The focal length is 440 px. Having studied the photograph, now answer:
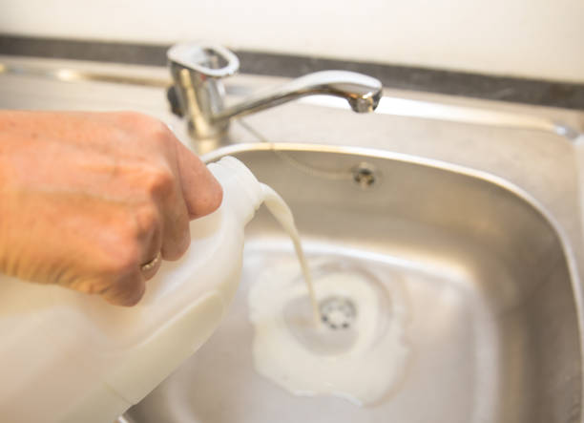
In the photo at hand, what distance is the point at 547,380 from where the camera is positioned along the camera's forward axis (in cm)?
47

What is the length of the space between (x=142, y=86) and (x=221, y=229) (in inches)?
17.1

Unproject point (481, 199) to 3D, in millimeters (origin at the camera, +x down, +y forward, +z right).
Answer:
(-17, 590, 254)

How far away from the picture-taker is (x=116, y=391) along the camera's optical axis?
1.12 ft

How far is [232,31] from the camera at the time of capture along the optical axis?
26.8 inches

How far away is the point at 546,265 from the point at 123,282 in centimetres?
49

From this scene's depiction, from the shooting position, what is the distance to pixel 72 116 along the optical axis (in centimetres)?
28

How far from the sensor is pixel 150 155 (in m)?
0.27

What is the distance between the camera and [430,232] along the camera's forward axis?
665 millimetres

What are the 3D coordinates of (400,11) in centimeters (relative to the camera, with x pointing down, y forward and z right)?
(-27, 59, 14)

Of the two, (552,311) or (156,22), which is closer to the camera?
(552,311)

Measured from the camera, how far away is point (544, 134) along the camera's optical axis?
1.95ft

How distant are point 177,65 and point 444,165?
1.16 feet

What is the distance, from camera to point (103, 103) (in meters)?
0.67

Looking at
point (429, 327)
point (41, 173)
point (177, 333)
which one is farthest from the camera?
point (429, 327)

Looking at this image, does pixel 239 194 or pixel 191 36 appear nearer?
pixel 239 194

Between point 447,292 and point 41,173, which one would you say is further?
point 447,292

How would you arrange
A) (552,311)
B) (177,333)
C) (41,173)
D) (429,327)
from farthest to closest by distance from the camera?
(429,327) > (552,311) > (177,333) > (41,173)

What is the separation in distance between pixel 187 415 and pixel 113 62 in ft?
1.84

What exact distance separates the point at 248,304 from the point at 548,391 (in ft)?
1.26

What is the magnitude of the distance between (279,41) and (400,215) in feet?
1.06

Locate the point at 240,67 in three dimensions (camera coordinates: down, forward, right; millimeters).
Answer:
(-229, 702, -81)

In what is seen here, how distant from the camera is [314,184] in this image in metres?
0.65
